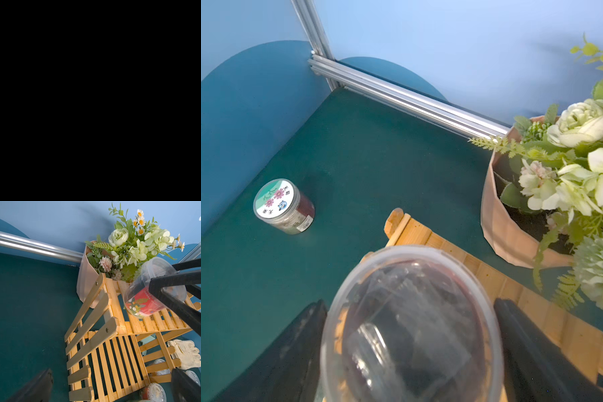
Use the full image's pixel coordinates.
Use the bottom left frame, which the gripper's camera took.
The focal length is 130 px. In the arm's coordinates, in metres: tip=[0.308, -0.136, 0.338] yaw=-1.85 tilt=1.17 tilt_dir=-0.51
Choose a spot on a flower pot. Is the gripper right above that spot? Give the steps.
Flower pot: pixel (88, 279)
Spot straight below the gripper: (51, 393)
Offset right in the image ≈ 0.014 m
Offset up in the image ≈ 0.252 m
Image right, in the arm's axes = (cos(yaw), sin(yaw)) = (cos(-1.85), sin(-1.85)) = (-0.276, -0.961)
Image up, in the arm's axes = (-sin(yaw), cos(yaw)) = (0.961, -0.276)
Move = offset right × image right + offset up × image up = 0.014 × (-0.276, -0.961) + 0.252 × (0.961, -0.276) = (0.238, -0.083) m
Target = tip + move = (0.308, -0.136) + (0.238, -0.083) = (0.546, -0.219) m
Distance to move = √(0.238² + (-0.083)²) = 0.252 m
Lined up (within 0.02 m)? 0.252 ≥ 0.02, so no
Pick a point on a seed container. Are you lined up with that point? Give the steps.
Seed container: pixel (139, 303)
Spot straight below the gripper: (51, 393)
Offset right in the image ≈ 0.047 m
Offset up in the image ≈ 0.080 m
Image right, in the arm's axes = (cos(yaw), sin(yaw)) = (cos(-1.85), sin(-1.85)) = (-0.276, -0.961)
Image up, in the arm's axes = (-sin(yaw), cos(yaw)) = (0.961, -0.276)
Move = offset right × image right + offset up × image up = 0.047 × (-0.276, -0.961) + 0.080 × (0.961, -0.276) = (0.064, -0.067) m
Target = tip + move = (0.308, -0.136) + (0.064, -0.067) = (0.372, -0.203) m
Distance to move = √(0.064² + (-0.067)²) = 0.093 m
Lined up (within 0.02 m)? 0.093 ≥ 0.02, so no
